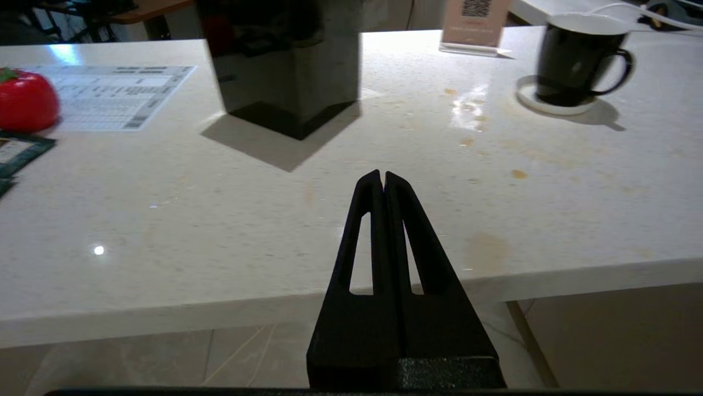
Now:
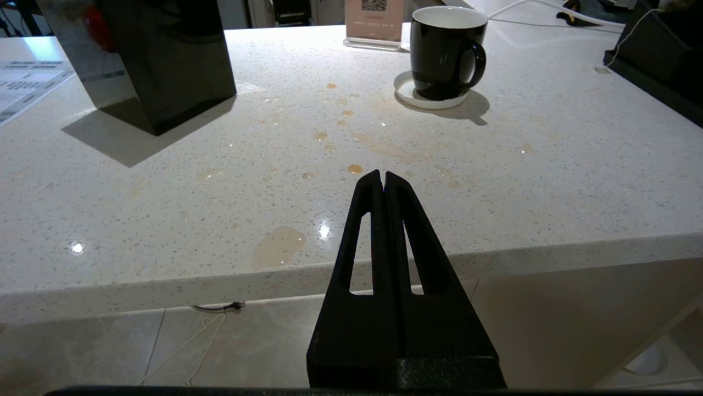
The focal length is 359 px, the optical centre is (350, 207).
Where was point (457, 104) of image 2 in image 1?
[586, 110]
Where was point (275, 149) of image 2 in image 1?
[428, 155]
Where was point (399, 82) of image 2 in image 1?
[518, 87]
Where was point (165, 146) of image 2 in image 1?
[314, 150]
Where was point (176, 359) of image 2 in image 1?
[232, 364]
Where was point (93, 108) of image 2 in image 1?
[222, 112]
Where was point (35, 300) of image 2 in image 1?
[260, 306]
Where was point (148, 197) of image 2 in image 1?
[325, 202]
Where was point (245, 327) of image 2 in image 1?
[298, 332]
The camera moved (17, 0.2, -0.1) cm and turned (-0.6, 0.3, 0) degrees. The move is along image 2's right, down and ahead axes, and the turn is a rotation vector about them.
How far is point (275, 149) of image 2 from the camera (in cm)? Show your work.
Match in image 1: (428, 155)
Lens distortion: small
Corrected for the turn = (428, 155) rotated by (0.6, -0.3, 0) degrees = (426, 151)
Shift in x = 426 - 275 = 151 px
Pixels from centre = 426 - 350 = 76 px
Depth = (focal length * move right - pixels from centre * move ahead) / shift = (359 * 17 - 76 * (-0.1)) / 151 = (6103 - (-7.6)) / 151 = 6110.6 / 151 = 40.5 cm
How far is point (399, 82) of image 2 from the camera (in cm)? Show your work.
Match in image 1: (518, 87)
Lens distortion: small
Corrected for the turn = (518, 87) rotated by (0.6, -0.3, 0) degrees = (516, 83)
Shift in x = 516 - 399 = 117 px
Pixels from centre = 516 - 350 = 166 px
Depth = (focal length * move right - pixels from centre * move ahead) / shift = (359 * 17 - 166 * (-0.1)) / 117 = (6103 - (-16.6)) / 117 = 6119.6 / 117 = 52.3 cm
